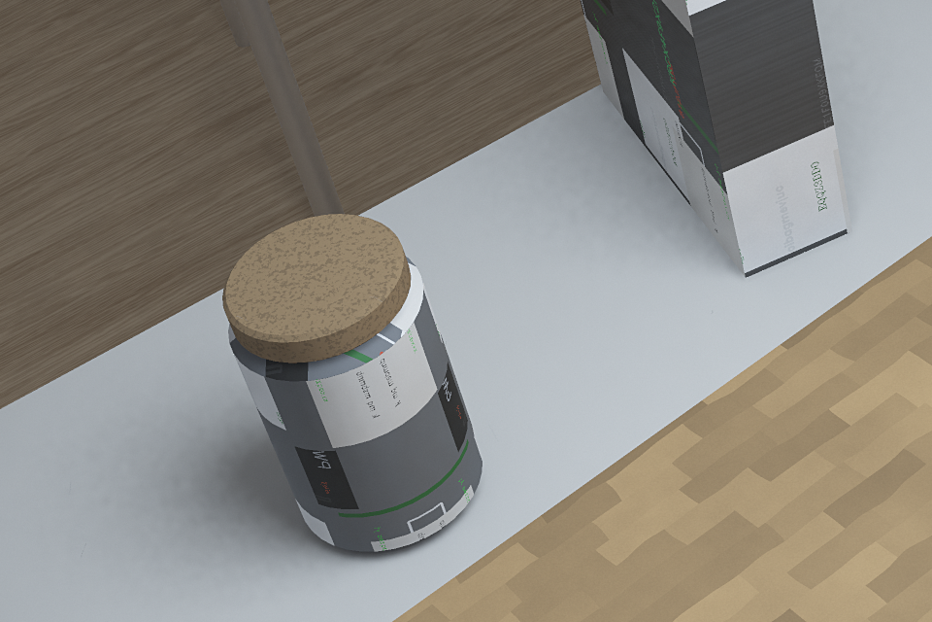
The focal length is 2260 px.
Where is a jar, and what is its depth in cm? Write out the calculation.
Pixel: (352, 382)
Opposite edges: (290, 223), (417, 540)
Apparent size = sqrt((417 - 290)^2 + (540 - 223)^2) = 341 px
True size ≈ 14.2 cm
Depth = focal length * true size / apparent size = 2260 * 14.2 / 341 = 94.1 cm
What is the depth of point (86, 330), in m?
2.166
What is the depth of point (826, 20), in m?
1.157
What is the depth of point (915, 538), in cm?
89.1
